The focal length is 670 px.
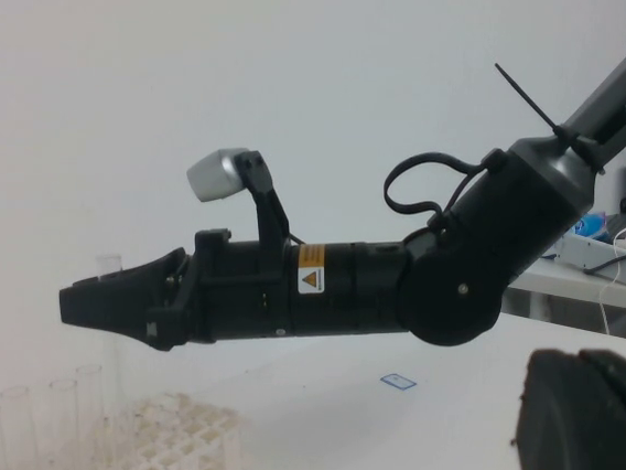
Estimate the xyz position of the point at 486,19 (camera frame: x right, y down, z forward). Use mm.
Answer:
(184, -229, 712)

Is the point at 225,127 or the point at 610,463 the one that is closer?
the point at 610,463

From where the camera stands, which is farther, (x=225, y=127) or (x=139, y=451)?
(x=225, y=127)

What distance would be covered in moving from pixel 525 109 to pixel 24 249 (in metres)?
0.584

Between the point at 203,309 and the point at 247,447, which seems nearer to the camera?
the point at 203,309

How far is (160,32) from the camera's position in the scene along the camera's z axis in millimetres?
473

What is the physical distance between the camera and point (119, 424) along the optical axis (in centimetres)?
36.3

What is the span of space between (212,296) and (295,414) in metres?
0.216

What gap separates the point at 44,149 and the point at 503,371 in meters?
0.422

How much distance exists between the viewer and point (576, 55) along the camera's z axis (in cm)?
84.2

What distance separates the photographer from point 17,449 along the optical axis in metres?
0.318

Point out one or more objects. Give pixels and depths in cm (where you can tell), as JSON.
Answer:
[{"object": "rack", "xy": [147, 447], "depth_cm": 36.9}, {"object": "power strip", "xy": [604, 257], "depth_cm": 79.5}, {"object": "tube", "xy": [109, 270]}]

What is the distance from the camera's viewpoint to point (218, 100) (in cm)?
51.5

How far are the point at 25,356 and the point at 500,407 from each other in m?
0.361

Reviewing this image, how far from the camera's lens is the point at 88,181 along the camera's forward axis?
0.460m

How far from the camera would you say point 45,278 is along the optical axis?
0.454 metres

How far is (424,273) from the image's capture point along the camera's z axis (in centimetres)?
34.2

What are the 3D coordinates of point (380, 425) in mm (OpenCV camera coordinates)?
(53, 148, 519)
